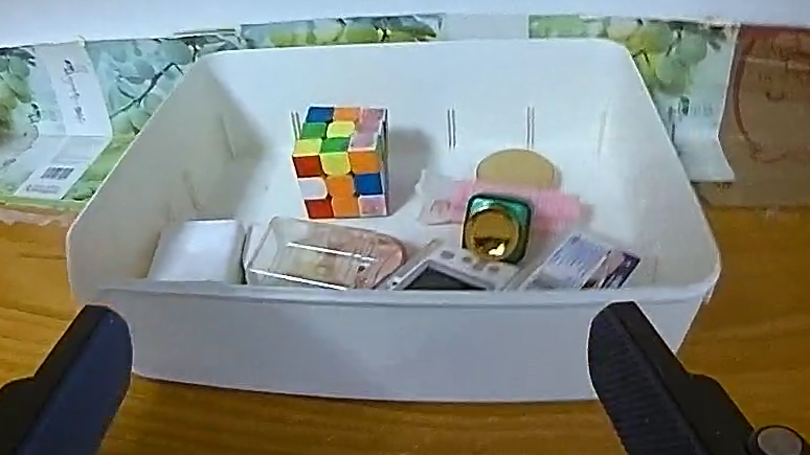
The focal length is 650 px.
<question>In a mirrored copy of this image, which would be further left, the bottle located at (496, 229) or the cube located at (341, 162)?</question>
<answer>The bottle.</answer>
<question>If the bottle located at (496, 229) slid into the cube located at (341, 162), which way would the cube located at (341, 162) get knocked from the camera's view, right or left?</question>
<answer>Left.</answer>
